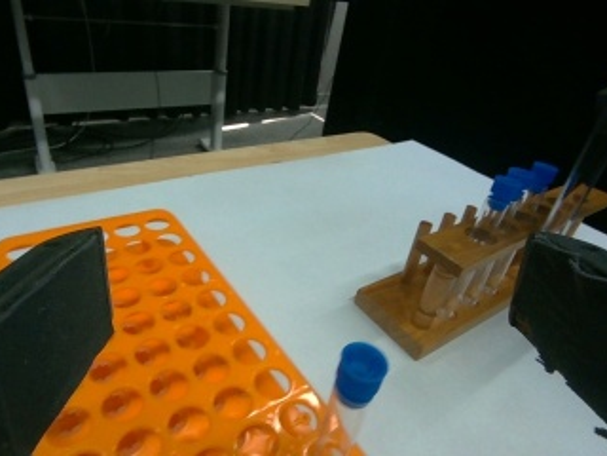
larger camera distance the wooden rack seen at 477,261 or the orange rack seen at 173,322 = The wooden rack.
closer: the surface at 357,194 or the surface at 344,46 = The surface at 357,194.
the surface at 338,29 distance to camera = 2657 mm.
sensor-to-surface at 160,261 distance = 267 mm.
